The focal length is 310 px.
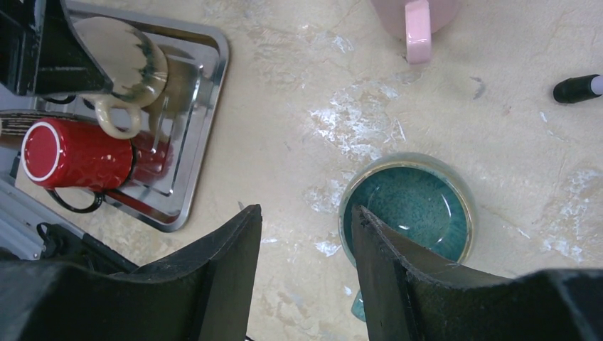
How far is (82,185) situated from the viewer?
381 mm

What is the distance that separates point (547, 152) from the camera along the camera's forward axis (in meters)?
0.253

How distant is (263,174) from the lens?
349 millimetres

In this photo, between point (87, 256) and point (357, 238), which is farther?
point (87, 256)

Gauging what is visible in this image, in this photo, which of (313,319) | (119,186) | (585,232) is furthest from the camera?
(119,186)

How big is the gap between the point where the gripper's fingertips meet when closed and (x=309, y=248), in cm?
18.9

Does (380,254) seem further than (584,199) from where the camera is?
No

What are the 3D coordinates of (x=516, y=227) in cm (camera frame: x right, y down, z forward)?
(17.9, 4.5, 26.1)

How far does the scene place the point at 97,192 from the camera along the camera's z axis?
1.390 ft

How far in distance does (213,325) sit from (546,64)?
0.311 metres

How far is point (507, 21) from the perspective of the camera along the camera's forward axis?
0.262 meters

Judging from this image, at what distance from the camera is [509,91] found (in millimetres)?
262

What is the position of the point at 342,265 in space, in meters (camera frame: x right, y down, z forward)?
(0.036, 0.093, 0.317)

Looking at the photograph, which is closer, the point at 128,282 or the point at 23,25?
the point at 128,282

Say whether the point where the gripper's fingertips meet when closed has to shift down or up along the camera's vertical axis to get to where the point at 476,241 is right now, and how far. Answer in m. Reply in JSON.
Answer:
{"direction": "down", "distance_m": 0.033}

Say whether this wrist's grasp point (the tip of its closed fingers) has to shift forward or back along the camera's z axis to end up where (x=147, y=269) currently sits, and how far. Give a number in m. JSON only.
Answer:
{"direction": "back", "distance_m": 0.076}

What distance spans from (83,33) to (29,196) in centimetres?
34.1

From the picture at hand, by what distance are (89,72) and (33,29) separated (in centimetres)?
5.7

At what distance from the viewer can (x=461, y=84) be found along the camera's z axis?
27.5 centimetres

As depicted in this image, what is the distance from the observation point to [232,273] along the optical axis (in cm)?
9.5

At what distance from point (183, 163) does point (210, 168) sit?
0.136 feet

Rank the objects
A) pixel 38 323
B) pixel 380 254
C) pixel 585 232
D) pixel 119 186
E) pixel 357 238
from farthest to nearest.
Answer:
pixel 119 186 → pixel 585 232 → pixel 357 238 → pixel 380 254 → pixel 38 323

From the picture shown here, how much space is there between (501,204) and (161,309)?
11.34 inches

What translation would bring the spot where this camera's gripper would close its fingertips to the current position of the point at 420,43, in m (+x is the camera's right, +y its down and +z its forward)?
(0.074, -0.110, 0.047)

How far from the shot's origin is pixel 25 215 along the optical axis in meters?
0.510

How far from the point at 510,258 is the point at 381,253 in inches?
9.30

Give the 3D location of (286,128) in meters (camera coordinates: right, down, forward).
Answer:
(-0.023, -0.050, 0.338)
